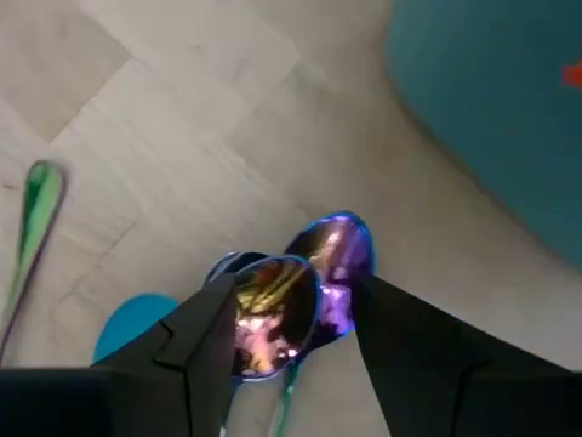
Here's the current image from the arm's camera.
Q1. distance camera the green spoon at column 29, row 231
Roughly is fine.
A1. 14 cm

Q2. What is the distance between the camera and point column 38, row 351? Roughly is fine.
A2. 14 cm

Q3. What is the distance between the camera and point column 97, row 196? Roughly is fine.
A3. 14 cm

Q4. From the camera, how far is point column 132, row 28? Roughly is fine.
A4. 15 cm

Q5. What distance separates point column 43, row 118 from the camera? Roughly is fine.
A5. 14 cm

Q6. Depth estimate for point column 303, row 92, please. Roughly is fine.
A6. 15 cm

